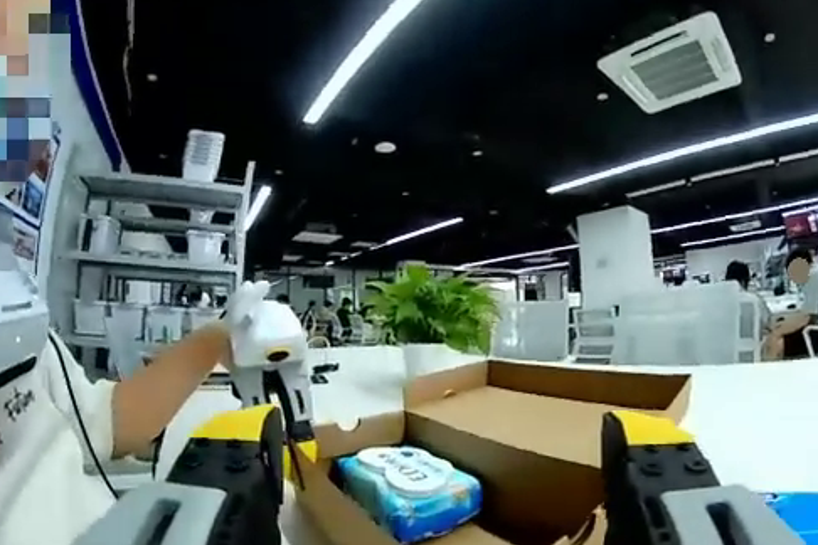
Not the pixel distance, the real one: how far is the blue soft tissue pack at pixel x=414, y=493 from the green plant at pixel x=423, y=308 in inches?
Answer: Roughly 25.2 in.
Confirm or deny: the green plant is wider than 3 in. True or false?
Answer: True.
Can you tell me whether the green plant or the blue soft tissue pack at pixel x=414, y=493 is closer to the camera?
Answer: The blue soft tissue pack.
